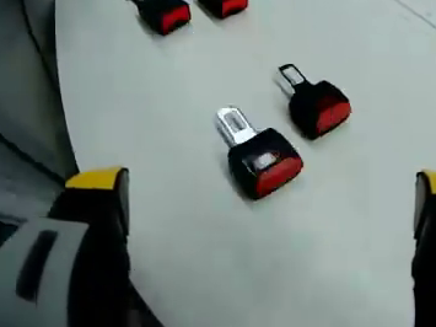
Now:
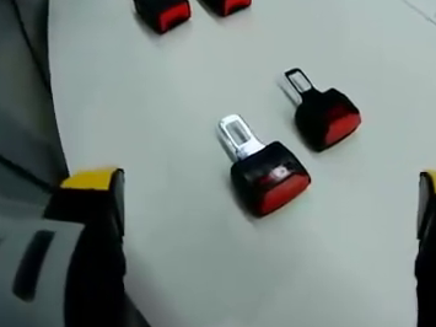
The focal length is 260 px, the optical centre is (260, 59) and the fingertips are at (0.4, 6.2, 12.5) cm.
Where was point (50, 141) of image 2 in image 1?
[59, 136]
